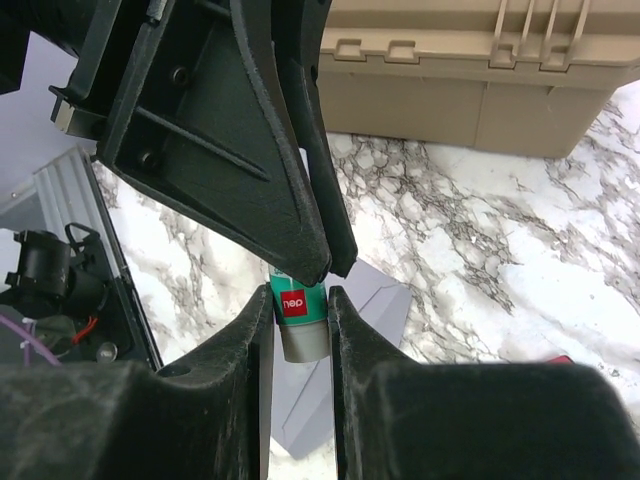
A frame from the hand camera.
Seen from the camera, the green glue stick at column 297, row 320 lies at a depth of 132 mm.
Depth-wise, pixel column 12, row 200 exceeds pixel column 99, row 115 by 535 mm.
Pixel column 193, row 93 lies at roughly 132 mm from the camera.
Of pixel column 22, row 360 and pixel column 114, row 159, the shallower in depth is pixel column 114, row 159.
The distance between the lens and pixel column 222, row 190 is 132 mm.
